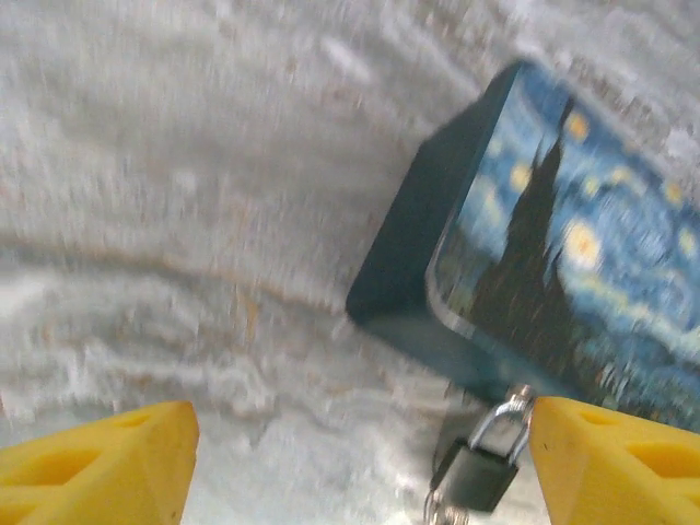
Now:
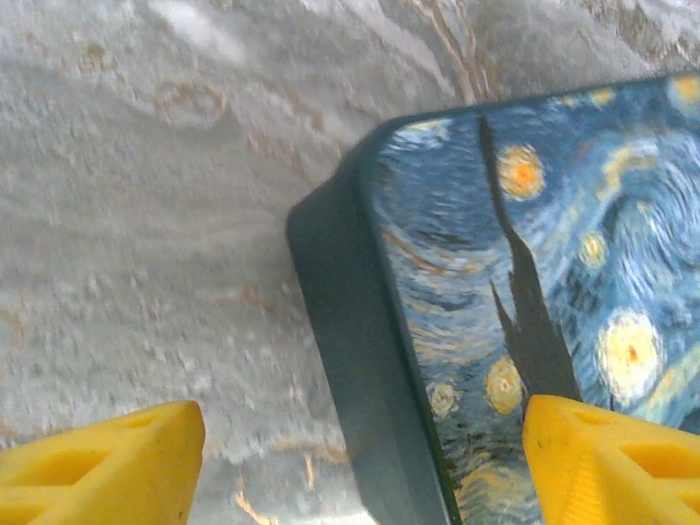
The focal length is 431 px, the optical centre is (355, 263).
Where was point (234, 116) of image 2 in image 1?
[364, 112]
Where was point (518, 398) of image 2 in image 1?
moved
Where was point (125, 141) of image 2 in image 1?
[305, 118]
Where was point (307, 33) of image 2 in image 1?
[406, 69]
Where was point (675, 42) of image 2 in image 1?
[632, 101]
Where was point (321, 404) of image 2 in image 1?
hidden
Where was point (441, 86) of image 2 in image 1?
hidden
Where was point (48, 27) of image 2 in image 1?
[268, 50]
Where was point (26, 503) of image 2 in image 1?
on the gripper
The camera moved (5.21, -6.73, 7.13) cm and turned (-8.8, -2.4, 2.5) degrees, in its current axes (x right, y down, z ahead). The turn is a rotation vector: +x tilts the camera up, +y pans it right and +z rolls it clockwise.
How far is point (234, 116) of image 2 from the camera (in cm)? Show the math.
In image 1: (364, 112)
Lens distortion: small
With the camera's turn undone = (364, 112) rotated by (8.8, 2.4, -2.5) degrees = (375, 32)
Parallax in x = 375 - 234 = 141 px
Pixels from centre = 375 - 355 = 20 px
Depth = (focal length * move right - pixels from centre * move ahead) / parallax = (431 * 5.21 - 20 * 7.13) / 141 = (2245.51 - 142.6) / 141 = 2102.91 / 141 = 14.9 cm
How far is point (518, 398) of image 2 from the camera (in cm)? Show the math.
In image 1: it moved, so can't triangulate
Estimated depth ≈ 9.4 cm
